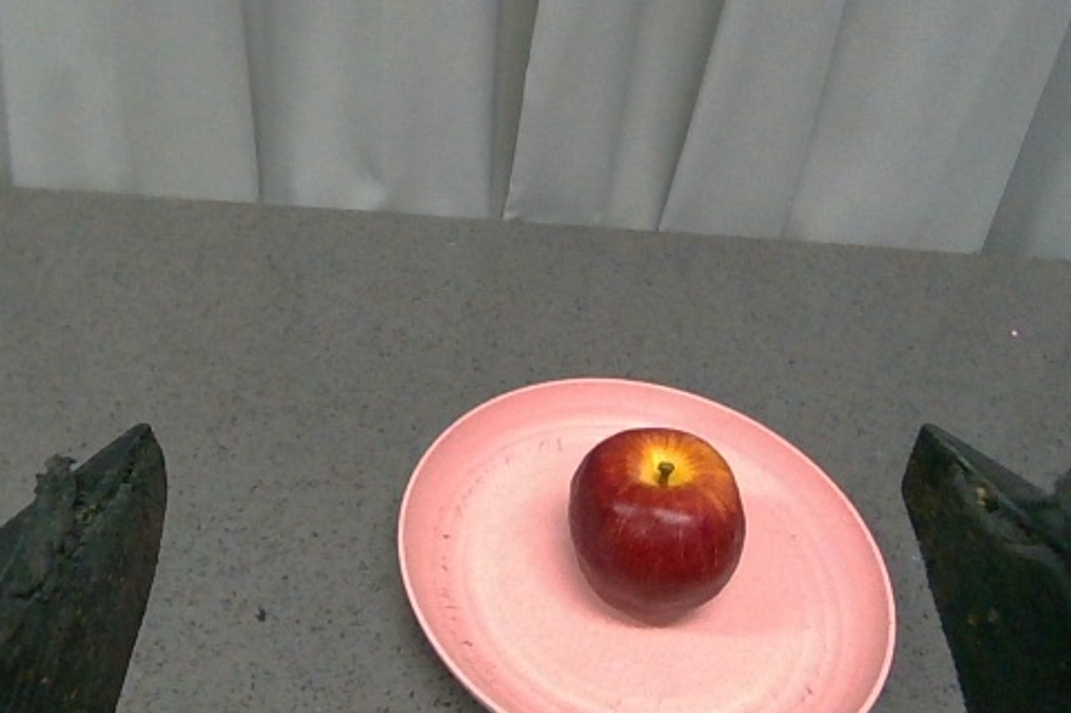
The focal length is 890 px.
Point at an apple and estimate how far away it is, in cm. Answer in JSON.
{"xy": [657, 522], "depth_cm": 36.7}
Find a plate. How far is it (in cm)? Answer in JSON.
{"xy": [493, 602], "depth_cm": 40.5}
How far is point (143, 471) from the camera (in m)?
0.091
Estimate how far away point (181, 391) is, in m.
0.527
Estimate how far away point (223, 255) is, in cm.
65.7
